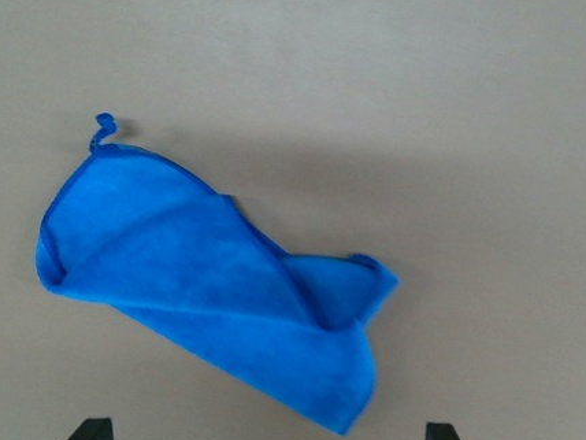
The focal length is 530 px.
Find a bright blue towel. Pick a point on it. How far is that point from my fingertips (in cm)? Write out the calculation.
Where the fingertips would meet: at (273, 433), depth ≈ 16.4 cm
Bright blue towel: at (138, 239), depth ≈ 39.7 cm
Ahead = object depth - fingertip depth = 39.7 - 16.4 = 23.3 cm
Right of the fingertips ≈ -11.6 cm
Down from the fingertips ≈ -6.1 cm
Straight-line distance = sqrt(ahead^2 + right^2 + down^2) = sqrt(23.3^2 + (-11.6)^2 + (-6.1)^2) = 26.7 cm
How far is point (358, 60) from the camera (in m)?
0.370
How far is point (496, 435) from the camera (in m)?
0.455
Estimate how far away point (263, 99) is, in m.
0.378
